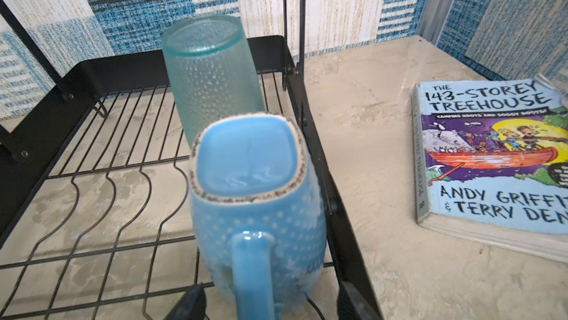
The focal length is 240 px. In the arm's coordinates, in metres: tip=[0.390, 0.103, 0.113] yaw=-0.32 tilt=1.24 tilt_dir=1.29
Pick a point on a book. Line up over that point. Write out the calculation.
Book: at (507, 162)
Going straight down, the gripper lands at: (272, 301)
Offset right in the image ≈ 0.209 m
Offset up in the image ≈ 0.128 m
Image right, in the arm's axes = (cos(yaw), sin(yaw)) = (cos(-0.32), sin(-0.32)) = (0.949, -0.315)
Image up, in the arm's axes = (-sin(yaw), cos(yaw)) = (0.315, 0.949)
Move = offset right × image right + offset up × image up = 0.209 × (0.949, -0.315) + 0.128 × (0.315, 0.949) = (0.239, 0.056) m
New position = tip + move = (0.390, 0.103) + (0.239, 0.056) = (0.629, 0.159) m
Length of the move = √(0.239² + 0.056²) = 0.245 m
Lined up before moving (within 0.02 m)? 0.245 ≥ 0.02, so no
